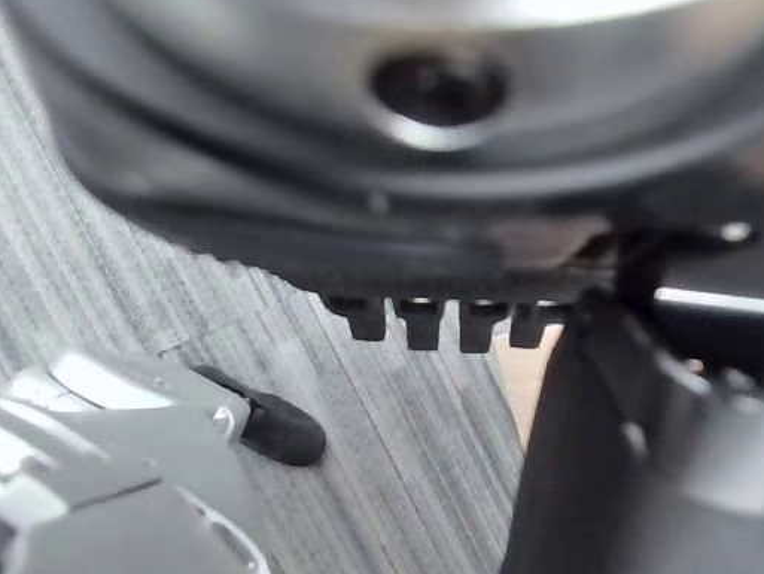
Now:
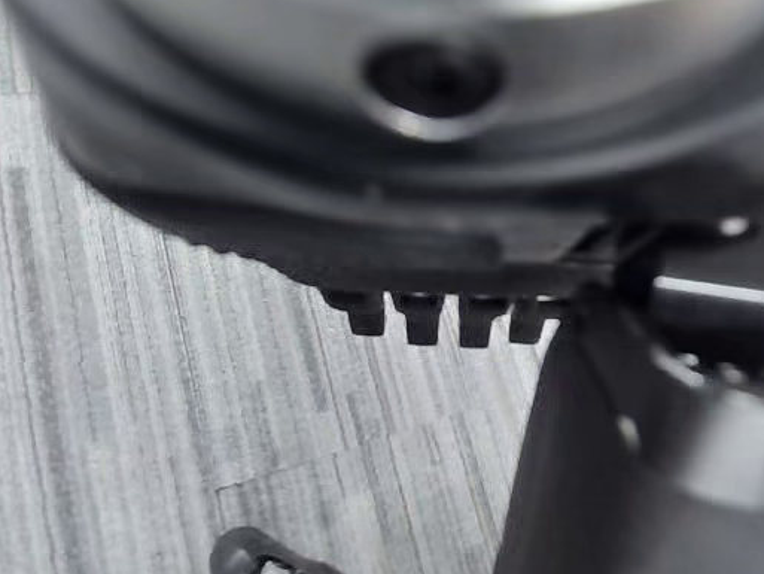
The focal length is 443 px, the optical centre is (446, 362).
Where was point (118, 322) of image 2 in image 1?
[22, 226]
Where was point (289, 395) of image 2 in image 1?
[200, 265]
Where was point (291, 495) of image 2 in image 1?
[226, 349]
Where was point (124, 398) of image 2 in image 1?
[50, 290]
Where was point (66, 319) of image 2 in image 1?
out of view
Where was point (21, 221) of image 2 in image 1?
out of view
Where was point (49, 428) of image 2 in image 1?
out of view
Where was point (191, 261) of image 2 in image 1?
hidden
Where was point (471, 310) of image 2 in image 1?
on the gripper
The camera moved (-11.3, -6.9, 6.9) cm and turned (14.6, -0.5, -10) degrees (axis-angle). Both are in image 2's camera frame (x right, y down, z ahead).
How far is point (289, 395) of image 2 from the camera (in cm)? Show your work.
In image 1: (200, 265)
Lens distortion: small
Without the rotation = (200, 265) rotated by (-14.6, 0.5, 10) degrees = (223, 340)
Disparity in x = 223 − 289 = -66 px
Pixels from centre = 223 − 446 = -223 px
Depth = (focal length × move right − pixels from centre × move ahead) / disparity = (443 × (-11.3) − (-223) × 6.9) / (-66) = (-5005.9 − (-1538.7)) / (-66) = -3467.2 / (-66) = 52.5 cm
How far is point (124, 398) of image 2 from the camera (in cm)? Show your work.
In image 1: (50, 290)
Lens distortion: small
Without the rotation = (50, 290) rotated by (-14.6, 0.5, 10) degrees = (76, 338)
Disparity in y = 338 − 398 = -60 px
Pixels from centre = 338 − 362 = -24 px
Depth = (focal length × move down − pixels from centre × move ahead) / disparity = (443 × (-6.9) − (-24) × 6.9) / (-60) = (-3056.7 − (-165.6)) / (-60) = -2891.1 / (-60) = 48.2 cm
